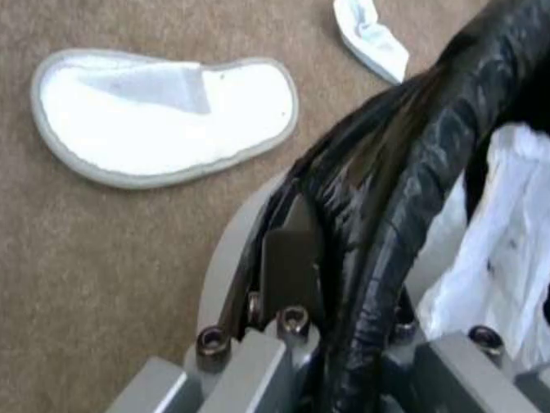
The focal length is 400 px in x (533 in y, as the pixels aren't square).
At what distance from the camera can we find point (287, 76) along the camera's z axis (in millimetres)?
472

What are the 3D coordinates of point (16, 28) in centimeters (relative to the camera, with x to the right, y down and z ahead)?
(-23.0, -11.9, 36.0)

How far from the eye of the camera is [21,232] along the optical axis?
0.312 m

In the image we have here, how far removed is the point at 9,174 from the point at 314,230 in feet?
0.990

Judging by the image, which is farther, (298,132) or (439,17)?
(439,17)

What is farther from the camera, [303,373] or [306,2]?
[306,2]

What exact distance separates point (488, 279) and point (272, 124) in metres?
0.333

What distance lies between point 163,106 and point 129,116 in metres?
0.032

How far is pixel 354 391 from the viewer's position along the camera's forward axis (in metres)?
0.090

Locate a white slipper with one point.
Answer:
[153,122]

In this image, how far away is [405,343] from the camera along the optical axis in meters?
0.097

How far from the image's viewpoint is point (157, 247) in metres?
0.360

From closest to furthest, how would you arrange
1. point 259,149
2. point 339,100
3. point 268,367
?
point 268,367 → point 259,149 → point 339,100

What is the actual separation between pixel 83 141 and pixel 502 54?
31.6cm

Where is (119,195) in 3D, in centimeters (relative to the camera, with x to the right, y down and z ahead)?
(-13.9, -0.7, 35.8)

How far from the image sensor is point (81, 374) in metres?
0.301

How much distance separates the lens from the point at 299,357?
0.308 feet

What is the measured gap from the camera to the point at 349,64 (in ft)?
1.883
